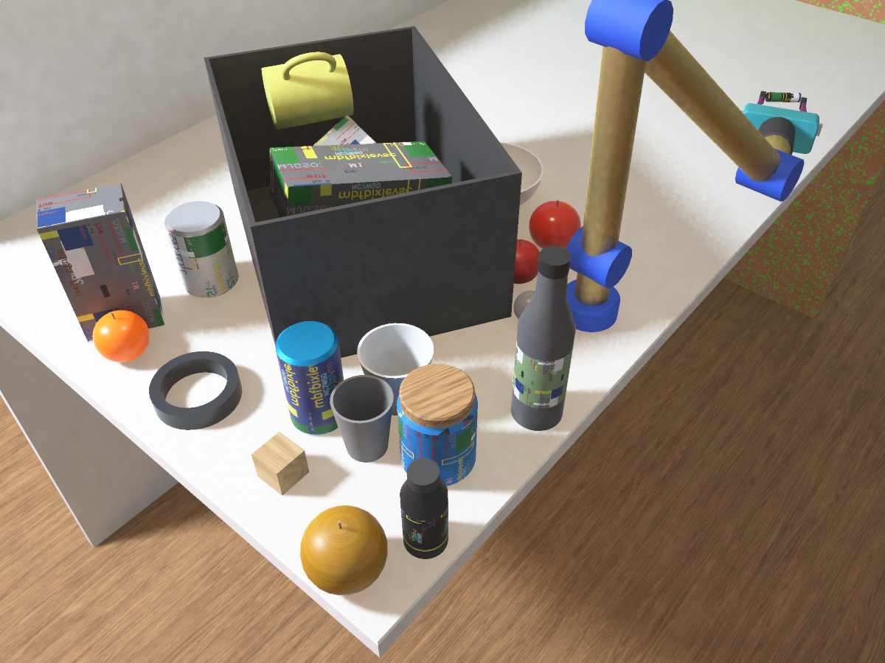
**Is the can located at [310, 374] in excess of 200 cm from the lens?**
No

**What depth does the camera see the box located at [99, 255] at, in cm? Round it. Tell me briefly.**
Somewhere near 93 cm.

**Depth estimate for point [729, 399], please. Answer in cm. Round it. Tell me briefly.**
The depth is 196 cm.

